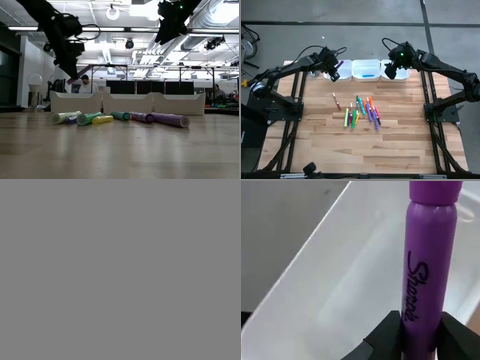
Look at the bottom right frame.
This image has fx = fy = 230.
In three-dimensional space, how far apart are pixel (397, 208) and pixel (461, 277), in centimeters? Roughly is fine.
10 cm
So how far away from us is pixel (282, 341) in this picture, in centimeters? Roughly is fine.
20 cm
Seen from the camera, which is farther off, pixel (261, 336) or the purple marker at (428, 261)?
Pixel (261, 336)
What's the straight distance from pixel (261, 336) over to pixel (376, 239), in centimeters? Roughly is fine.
14 cm
